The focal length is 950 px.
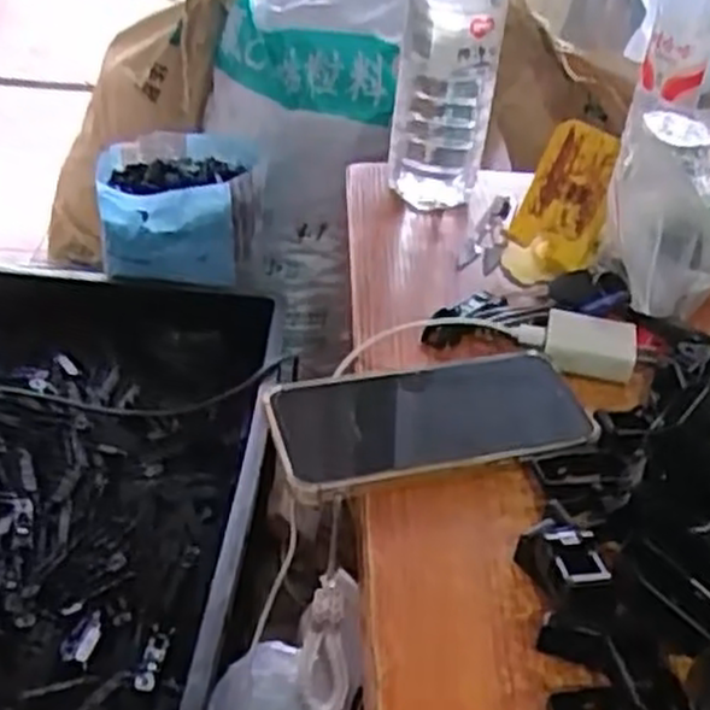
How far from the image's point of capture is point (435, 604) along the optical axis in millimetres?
410

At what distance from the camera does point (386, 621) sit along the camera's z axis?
403mm

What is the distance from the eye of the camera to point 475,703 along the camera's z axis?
375mm

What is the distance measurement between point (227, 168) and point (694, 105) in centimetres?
63.3

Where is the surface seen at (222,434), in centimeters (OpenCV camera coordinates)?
(-13.1, 8.0, 96.7)

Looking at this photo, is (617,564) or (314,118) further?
(314,118)

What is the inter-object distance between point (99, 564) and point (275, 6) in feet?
2.490

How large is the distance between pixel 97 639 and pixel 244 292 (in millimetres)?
450

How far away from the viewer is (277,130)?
124.2cm

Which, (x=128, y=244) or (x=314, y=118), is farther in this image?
(x=314, y=118)

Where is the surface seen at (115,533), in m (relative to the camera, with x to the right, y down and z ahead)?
(-0.213, 0.160, 0.872)

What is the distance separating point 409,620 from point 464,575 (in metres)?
0.035

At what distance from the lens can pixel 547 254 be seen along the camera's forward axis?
0.633 m

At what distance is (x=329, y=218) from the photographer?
1201 mm

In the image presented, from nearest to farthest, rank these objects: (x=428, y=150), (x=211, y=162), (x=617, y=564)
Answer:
(x=617, y=564) < (x=428, y=150) < (x=211, y=162)

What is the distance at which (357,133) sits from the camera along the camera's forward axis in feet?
3.940

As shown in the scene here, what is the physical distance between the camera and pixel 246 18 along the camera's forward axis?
1.283 metres

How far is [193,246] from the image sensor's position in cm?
110.4

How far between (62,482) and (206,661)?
28.1 centimetres

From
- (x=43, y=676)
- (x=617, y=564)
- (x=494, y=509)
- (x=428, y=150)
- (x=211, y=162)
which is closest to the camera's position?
(x=617, y=564)

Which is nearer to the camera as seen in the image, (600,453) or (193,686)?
(600,453)

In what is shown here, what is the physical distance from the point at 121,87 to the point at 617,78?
2.304 ft

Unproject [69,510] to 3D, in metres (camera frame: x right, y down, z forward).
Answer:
(-0.258, 0.141, 0.889)
